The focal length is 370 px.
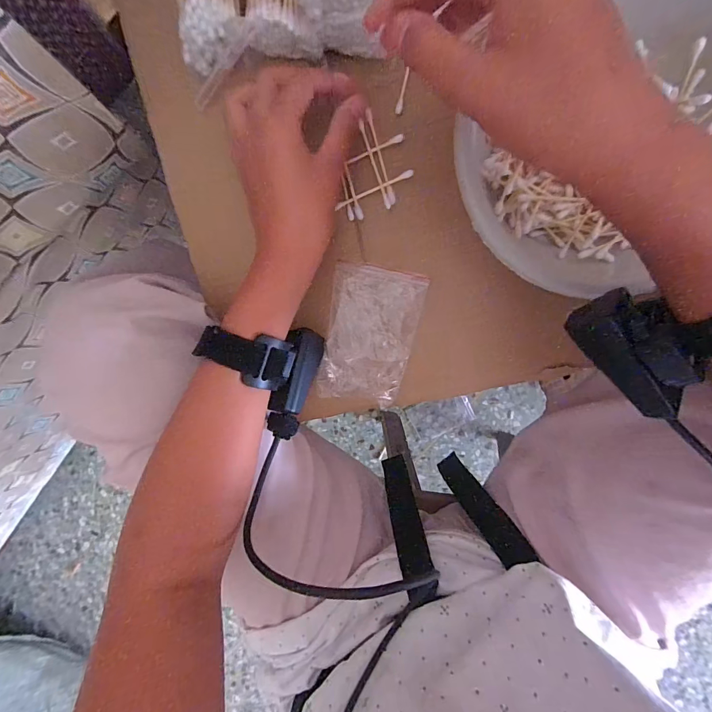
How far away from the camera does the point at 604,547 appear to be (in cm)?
28.4

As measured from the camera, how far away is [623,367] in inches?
8.02

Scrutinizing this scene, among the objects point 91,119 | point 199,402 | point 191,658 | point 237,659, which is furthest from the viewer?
point 237,659

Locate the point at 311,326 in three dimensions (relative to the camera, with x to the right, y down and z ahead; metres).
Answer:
(-0.038, -0.024, 0.309)

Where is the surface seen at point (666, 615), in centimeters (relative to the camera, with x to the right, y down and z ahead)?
(23.4, 19.6, 27.7)

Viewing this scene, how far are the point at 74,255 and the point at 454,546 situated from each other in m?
0.533

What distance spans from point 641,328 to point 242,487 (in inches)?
10.19

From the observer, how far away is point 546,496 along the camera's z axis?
0.334 m

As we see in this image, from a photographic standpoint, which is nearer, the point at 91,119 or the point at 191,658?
the point at 191,658

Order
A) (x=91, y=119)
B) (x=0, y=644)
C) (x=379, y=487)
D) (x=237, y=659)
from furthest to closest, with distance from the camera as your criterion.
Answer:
(x=0, y=644) > (x=379, y=487) > (x=237, y=659) > (x=91, y=119)

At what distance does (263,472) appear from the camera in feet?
0.913

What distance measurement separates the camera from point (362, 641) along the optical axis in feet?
0.989

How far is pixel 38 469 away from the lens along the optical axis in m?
0.720

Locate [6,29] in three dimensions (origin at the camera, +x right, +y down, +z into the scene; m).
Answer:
(-0.204, -0.191, 0.215)

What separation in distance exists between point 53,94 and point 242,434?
0.899 feet

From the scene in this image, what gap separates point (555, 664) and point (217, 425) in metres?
0.261

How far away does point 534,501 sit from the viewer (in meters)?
0.342

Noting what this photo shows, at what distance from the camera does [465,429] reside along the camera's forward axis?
770mm

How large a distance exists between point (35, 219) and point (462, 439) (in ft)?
2.435

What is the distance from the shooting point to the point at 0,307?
38.9cm

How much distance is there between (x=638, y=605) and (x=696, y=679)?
90.6cm

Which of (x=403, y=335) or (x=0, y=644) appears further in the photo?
(x=0, y=644)
